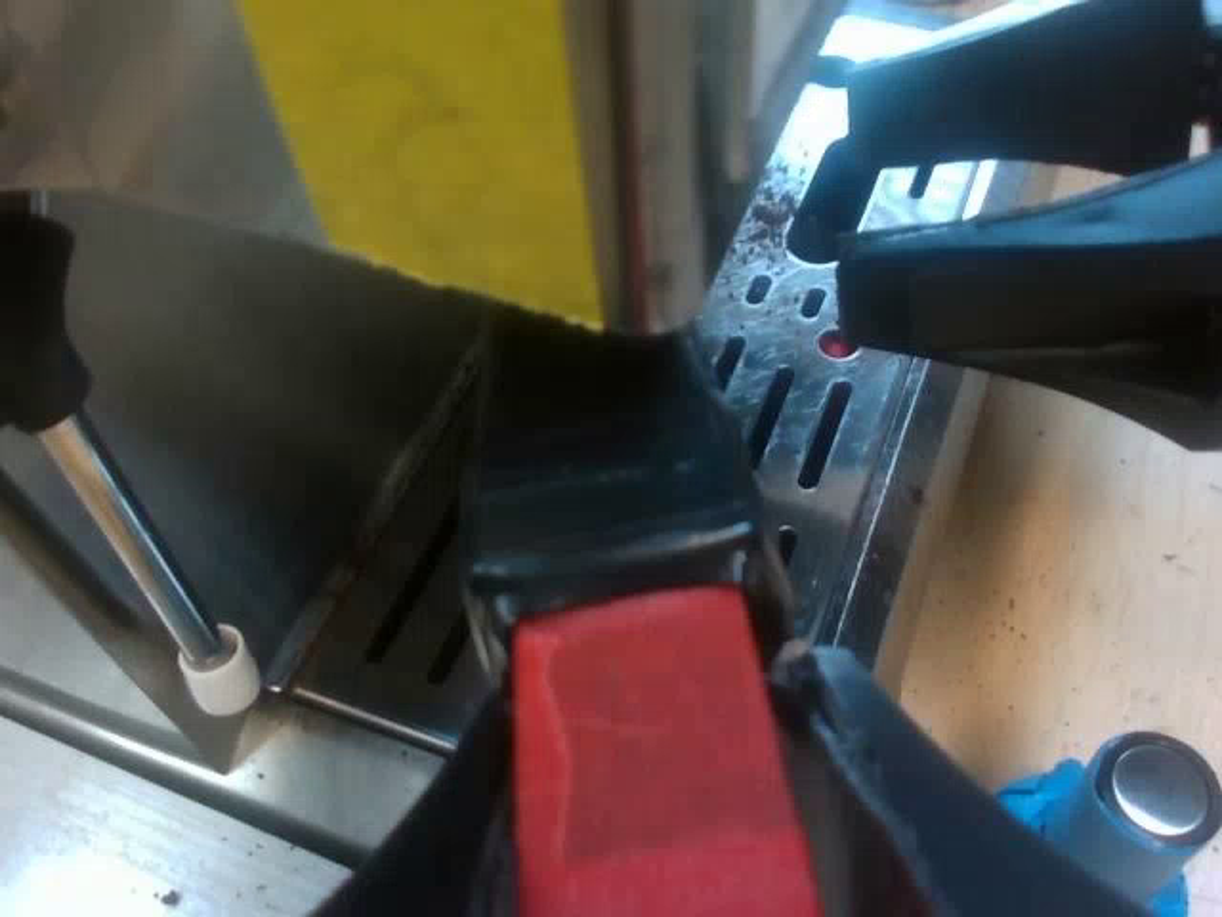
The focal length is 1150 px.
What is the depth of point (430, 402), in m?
0.31
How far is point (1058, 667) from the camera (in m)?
0.32
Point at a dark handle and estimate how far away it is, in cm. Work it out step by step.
Position in the image: (44, 377)
Endpoints: (44, 218), (44, 428)
Size in the image = 428 - 218 = 210 px
Real size ~ 3.0 cm
Distance = focal length * real size / size in the image = 1150 * 3.0 / 210 = 16.4 cm
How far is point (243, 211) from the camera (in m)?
0.10
